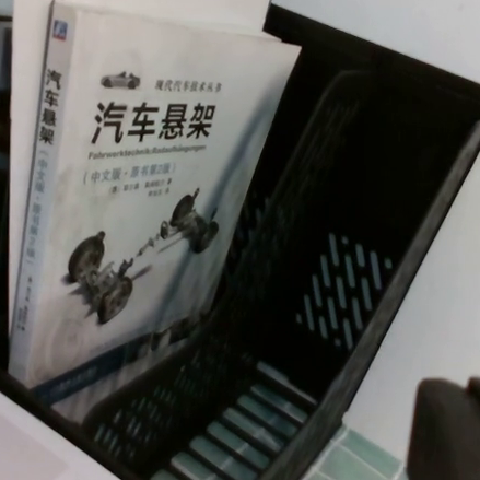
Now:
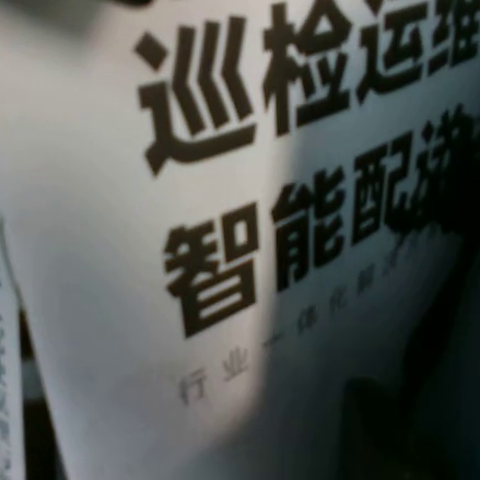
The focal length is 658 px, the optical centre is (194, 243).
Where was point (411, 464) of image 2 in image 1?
on the gripper
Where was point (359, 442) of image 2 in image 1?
on the gripper
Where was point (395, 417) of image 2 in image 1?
on the gripper
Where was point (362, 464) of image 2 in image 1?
on the gripper
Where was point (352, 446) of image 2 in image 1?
on the gripper
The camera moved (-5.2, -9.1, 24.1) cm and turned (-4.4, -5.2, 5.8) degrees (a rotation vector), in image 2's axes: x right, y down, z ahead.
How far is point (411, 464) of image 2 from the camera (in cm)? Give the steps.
Match in image 1: it moves with the camera, so can't triangulate
Depth: about 8.4 cm
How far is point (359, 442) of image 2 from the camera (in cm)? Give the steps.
Match in image 1: it moves with the camera, so can't triangulate
Depth: about 8.9 cm
